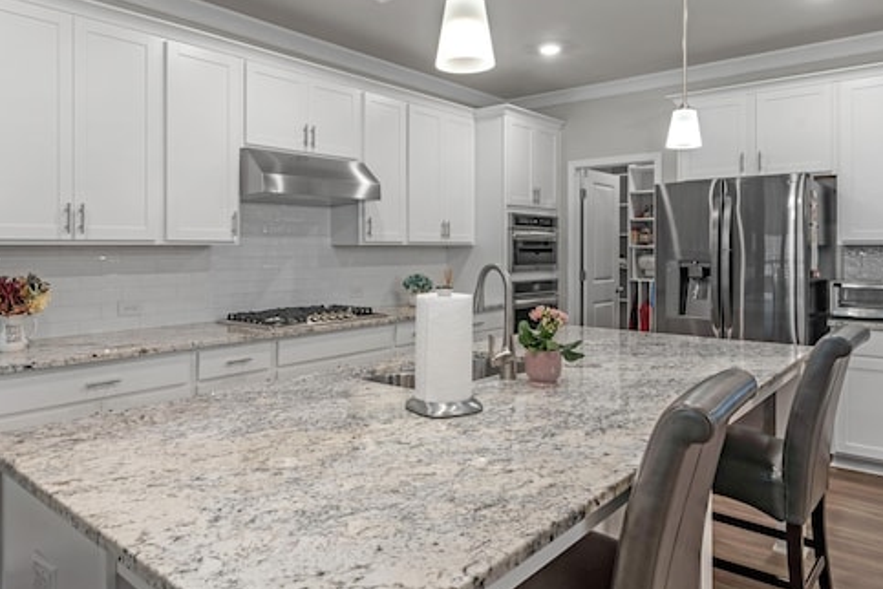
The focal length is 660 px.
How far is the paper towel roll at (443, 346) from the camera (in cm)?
164.5
